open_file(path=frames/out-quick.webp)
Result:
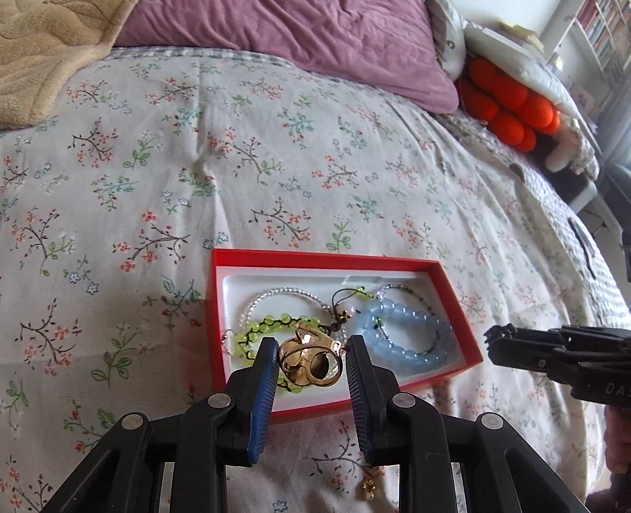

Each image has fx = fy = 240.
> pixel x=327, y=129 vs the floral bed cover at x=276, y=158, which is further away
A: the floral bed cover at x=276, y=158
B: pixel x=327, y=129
B
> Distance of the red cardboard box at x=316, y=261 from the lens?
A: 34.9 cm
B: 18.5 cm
B
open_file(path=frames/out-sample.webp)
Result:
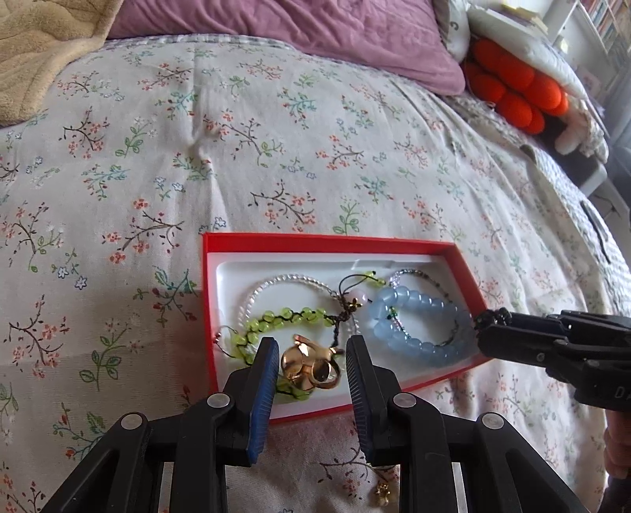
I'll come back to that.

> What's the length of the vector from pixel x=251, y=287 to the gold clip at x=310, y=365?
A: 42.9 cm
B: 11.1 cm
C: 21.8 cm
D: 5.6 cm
D
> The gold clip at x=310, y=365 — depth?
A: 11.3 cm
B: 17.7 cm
A
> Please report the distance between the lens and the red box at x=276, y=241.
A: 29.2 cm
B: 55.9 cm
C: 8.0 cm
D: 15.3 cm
D
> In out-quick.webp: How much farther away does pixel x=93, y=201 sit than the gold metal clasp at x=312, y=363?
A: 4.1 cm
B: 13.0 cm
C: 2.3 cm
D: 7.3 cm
D
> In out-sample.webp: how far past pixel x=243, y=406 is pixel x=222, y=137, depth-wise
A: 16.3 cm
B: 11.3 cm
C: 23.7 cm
A
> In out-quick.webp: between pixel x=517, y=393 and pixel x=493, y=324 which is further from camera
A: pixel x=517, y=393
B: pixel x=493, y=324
B
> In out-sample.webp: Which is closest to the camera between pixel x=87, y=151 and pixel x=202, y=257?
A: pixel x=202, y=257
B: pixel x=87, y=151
A
